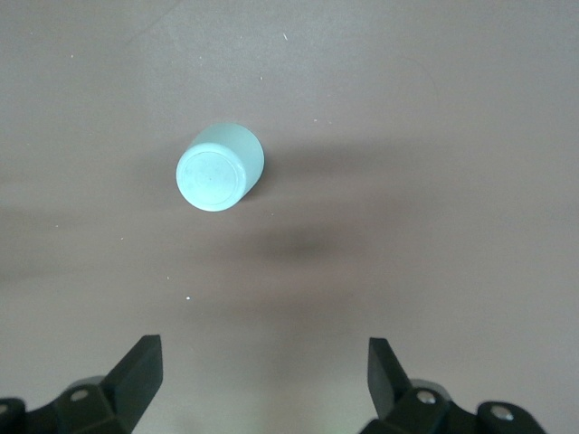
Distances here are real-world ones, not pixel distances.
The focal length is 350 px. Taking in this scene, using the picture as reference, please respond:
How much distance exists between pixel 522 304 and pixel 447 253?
0.124m

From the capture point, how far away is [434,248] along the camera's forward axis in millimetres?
393

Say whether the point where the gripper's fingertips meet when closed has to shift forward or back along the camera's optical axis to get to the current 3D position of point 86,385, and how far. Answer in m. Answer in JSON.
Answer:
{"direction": "back", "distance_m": 0.048}

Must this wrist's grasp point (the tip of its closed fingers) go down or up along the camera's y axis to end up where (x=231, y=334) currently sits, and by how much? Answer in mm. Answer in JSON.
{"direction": "down", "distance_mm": 83}

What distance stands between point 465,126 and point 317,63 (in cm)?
15.9

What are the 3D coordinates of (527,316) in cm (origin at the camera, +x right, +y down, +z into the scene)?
(29.1, 12.2, 42.7)

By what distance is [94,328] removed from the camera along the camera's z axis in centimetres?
42.4

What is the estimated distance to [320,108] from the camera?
34.0 centimetres

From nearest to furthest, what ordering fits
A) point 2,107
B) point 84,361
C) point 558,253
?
1. point 2,107
2. point 558,253
3. point 84,361

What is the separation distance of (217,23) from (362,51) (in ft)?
0.441

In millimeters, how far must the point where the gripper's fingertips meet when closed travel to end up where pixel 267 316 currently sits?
265

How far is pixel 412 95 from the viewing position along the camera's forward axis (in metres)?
0.337

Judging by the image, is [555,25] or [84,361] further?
[84,361]

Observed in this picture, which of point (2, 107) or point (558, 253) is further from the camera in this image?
point (558, 253)

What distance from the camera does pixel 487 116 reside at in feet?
1.130

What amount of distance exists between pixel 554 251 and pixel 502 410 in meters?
0.387

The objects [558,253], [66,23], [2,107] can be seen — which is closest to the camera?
[66,23]

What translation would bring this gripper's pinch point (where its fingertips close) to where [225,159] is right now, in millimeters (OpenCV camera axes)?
(-41, -106, 110)

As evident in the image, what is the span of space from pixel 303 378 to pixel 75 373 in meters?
0.295

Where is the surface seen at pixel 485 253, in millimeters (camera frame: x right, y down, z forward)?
(221, 40, 397)

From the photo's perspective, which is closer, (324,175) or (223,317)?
(324,175)

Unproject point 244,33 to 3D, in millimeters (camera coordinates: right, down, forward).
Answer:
(-43, -168, 317)

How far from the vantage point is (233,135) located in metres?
0.311

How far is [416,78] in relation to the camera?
33.2cm

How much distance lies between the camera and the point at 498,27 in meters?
0.318

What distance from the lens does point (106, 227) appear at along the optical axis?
1.243ft

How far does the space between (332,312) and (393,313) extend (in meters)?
0.075
